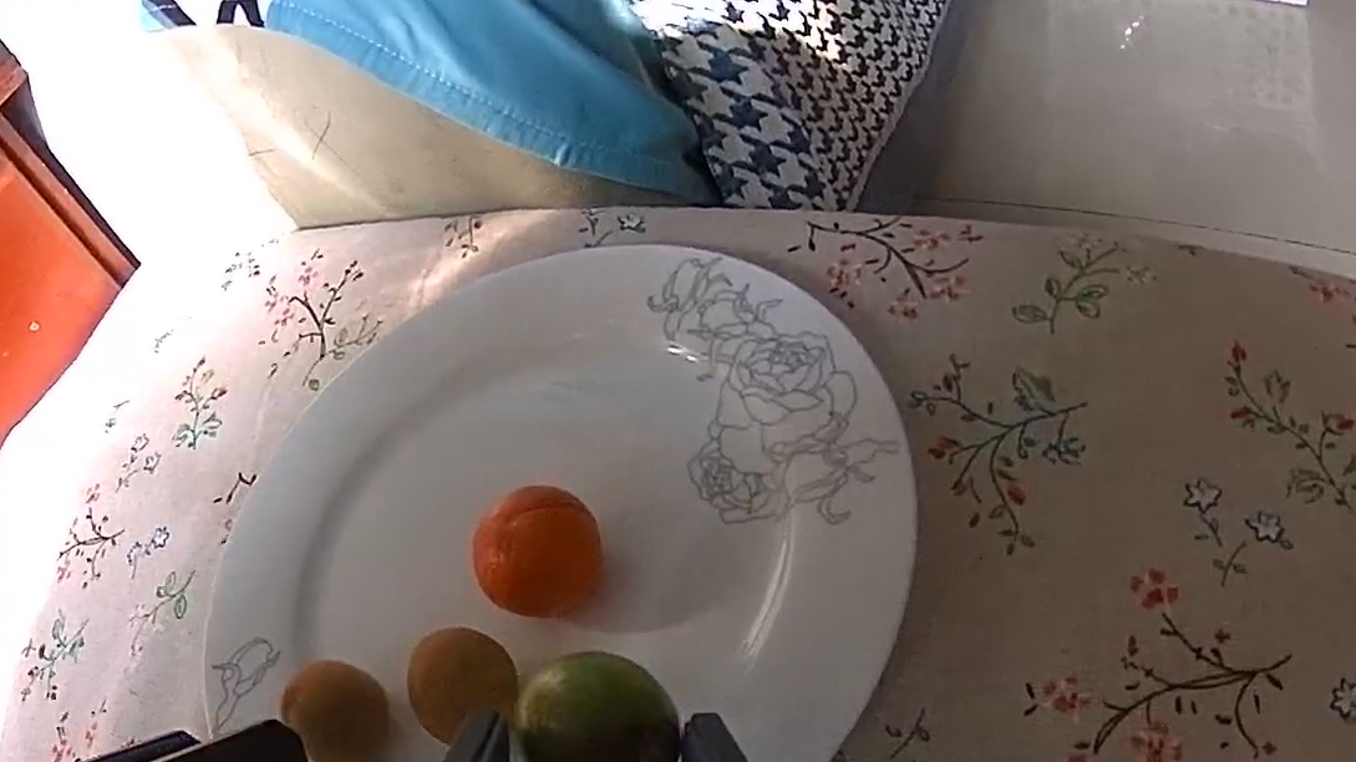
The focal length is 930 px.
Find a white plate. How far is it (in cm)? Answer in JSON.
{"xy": [727, 435], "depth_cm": 24.1}
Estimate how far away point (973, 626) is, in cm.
19.4
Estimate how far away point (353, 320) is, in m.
0.342
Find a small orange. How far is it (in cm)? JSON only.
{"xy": [534, 552], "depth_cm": 21.6}
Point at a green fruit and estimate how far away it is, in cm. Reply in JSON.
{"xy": [597, 721], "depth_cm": 14.0}
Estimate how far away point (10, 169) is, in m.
0.394
